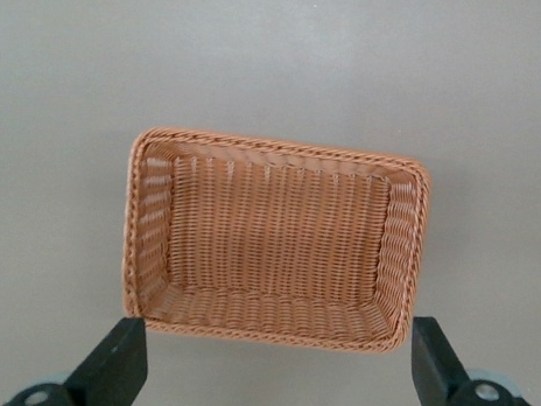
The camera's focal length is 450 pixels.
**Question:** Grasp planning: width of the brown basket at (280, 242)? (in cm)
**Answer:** 23.9 centimeters.

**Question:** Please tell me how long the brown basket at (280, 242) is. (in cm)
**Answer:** 34.2 centimeters.

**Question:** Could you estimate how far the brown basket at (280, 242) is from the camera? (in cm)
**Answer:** 58.2 centimeters.

